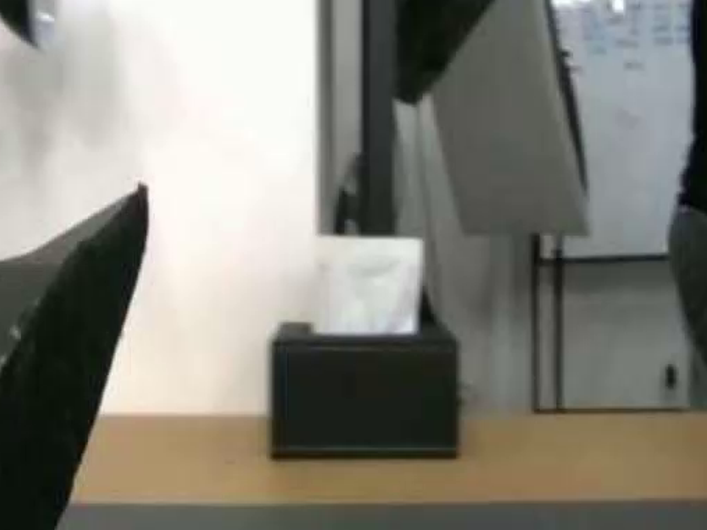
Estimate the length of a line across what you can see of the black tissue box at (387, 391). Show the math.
Actual size: about 19.2 cm
Edge pixels: (271, 391), (458, 391)
Size in the image = 458 - 271 = 187 px
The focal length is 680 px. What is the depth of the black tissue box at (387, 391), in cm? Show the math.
Distance from the camera = focal length * actual size / size in the image = 680 * 19.2 / 187 = 69.8 cm
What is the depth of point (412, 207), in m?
2.96
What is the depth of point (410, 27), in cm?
105.0
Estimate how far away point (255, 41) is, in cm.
86.4
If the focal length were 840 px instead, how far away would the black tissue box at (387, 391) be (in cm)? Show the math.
Distance from the camera = focal length * actual size / size in the image = 840 * 19.2 / 187 = 86.2 cm
